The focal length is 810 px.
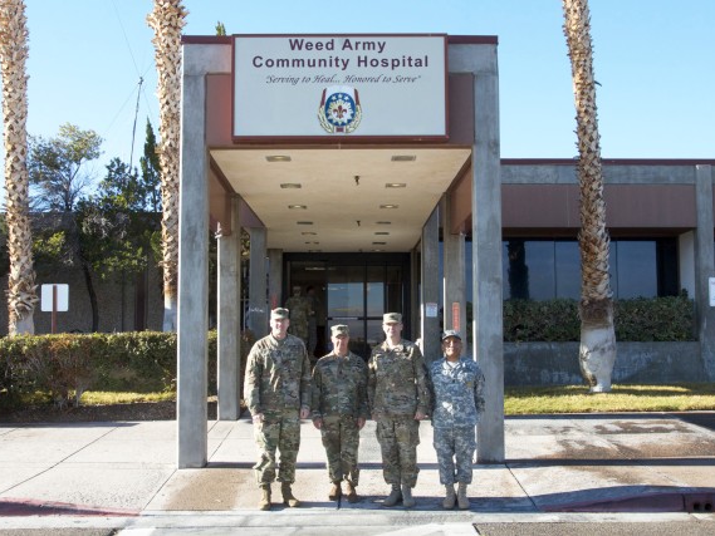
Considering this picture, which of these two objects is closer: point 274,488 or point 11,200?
point 274,488

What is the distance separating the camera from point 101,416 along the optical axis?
1413cm

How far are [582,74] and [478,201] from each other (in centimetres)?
735

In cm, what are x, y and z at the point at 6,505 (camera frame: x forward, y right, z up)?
(799, -349, -236)

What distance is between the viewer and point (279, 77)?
32.9 feet

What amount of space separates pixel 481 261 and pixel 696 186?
1130 cm

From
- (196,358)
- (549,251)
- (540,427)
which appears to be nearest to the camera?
(196,358)

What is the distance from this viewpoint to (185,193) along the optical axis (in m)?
9.99

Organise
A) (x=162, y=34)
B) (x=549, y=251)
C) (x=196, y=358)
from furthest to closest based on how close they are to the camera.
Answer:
(x=549, y=251), (x=162, y=34), (x=196, y=358)

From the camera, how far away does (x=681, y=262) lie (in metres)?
20.6

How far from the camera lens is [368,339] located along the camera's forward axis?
2307cm

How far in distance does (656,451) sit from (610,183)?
9987mm

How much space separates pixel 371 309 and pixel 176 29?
31.4 feet

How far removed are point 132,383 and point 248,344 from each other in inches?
90.9

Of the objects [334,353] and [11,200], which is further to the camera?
[11,200]

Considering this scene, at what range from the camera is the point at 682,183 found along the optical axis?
19.3 meters

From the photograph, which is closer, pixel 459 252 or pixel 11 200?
pixel 459 252

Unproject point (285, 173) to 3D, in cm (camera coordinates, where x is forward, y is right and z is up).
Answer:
(1201, -107, 141)

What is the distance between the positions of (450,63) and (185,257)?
4.15 metres

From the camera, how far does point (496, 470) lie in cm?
962

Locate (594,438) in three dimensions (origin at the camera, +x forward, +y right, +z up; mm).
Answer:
(11530, 3389, -2439)

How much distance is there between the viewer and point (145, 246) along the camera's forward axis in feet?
83.7

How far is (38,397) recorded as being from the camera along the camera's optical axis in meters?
14.1
